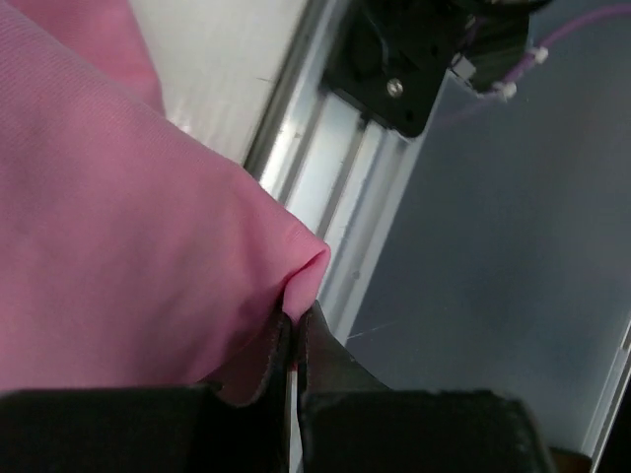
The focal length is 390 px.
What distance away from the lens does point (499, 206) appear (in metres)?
0.292

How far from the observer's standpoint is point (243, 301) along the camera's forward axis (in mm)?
140

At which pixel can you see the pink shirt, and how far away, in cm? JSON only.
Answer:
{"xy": [118, 227], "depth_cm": 13.3}

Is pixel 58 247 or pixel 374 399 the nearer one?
pixel 374 399

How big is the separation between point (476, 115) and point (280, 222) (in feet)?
0.627

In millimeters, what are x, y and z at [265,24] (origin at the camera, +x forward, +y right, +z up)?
(176, -26, 99)

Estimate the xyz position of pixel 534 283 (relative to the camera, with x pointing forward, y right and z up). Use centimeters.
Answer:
(33.8, 18.9, -3.9)

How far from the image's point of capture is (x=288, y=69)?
184 mm

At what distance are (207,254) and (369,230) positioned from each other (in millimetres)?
109

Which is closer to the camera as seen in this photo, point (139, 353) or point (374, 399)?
point (374, 399)

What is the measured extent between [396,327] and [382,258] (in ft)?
0.170

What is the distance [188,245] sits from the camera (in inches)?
5.47

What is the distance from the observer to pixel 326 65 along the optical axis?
7.42 inches

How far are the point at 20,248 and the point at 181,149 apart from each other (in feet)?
0.199

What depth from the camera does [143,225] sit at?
135mm

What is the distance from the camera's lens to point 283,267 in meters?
0.133

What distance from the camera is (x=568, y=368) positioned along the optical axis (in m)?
0.402

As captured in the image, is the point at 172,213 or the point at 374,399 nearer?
the point at 374,399
